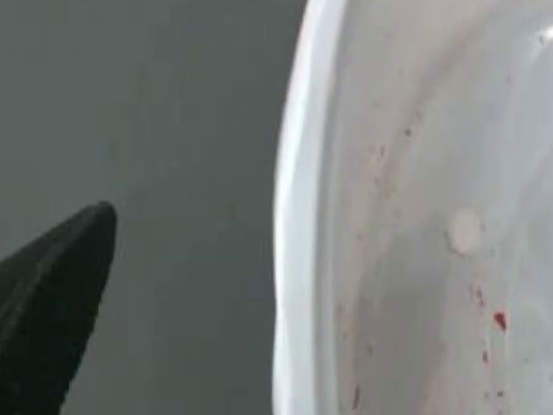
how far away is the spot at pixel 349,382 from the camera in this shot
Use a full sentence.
The camera sees the spot at pixel 349,382 at a depth of 153mm.
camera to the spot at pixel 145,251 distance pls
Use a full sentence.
Seen from the camera, the spot at pixel 145,251 lies at a depth of 159mm.
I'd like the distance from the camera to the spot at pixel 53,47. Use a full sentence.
The range from the camera to the spot at pixel 53,47 is 166mm.
